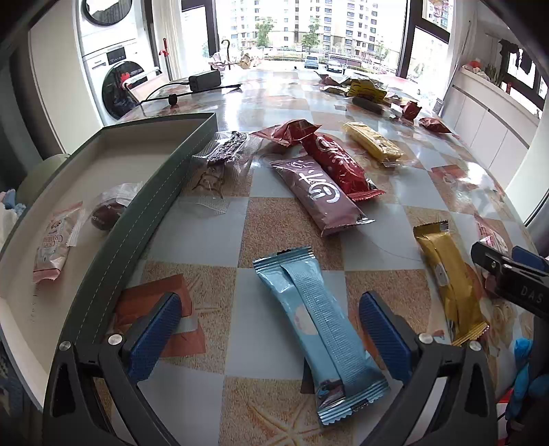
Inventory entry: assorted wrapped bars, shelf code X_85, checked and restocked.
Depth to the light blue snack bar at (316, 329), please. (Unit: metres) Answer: Roughly 0.088m
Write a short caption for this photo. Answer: A robot gripper reaches over a tiled table scattered with wrapped snack bars beside a bin.
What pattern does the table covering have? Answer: Checkered tiles with starfish shapes
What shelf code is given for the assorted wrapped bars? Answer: The shelf code for the assorted wrapped bars is X_85.
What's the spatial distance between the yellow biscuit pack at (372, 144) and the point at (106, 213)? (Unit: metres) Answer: Roughly 0.248m
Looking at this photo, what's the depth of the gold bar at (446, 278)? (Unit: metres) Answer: Roughly 0.101m
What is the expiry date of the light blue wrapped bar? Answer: Can't tell from the photo
